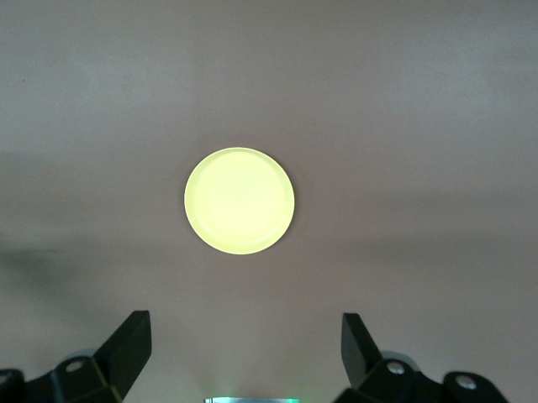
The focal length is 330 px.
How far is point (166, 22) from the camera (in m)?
0.50
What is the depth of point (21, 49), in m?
0.52
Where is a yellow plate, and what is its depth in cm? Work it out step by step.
Location: (239, 200)
Edges: (200, 162), (278, 240)
Apparent span = √((278 - 200)² + (240 - 162)²) = 110 px
Real span ≈ 18.6 cm
Distance from the camera = focal length · real span / apparent span = 330 · 18.6 / 110 = 55.8 cm
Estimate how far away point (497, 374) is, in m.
0.63
